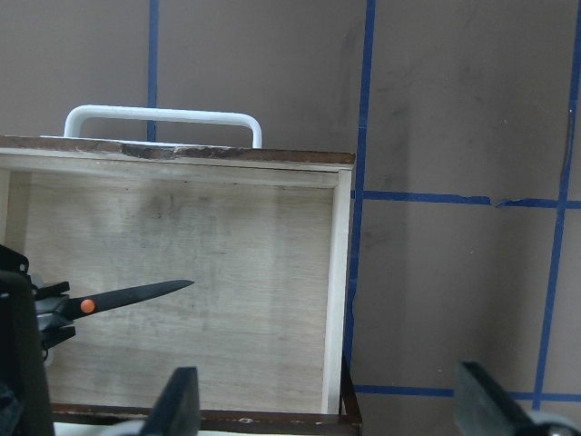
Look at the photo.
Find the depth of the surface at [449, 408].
~20.2 in
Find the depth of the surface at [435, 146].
~18.9 in
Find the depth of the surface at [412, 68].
~18.6 in
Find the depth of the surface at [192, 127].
~19.0 in
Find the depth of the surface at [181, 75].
~18.7 in
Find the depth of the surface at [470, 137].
~18.9 in
